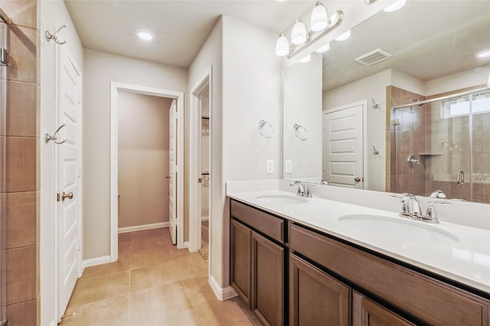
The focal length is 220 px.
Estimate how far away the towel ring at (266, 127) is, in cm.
198.5
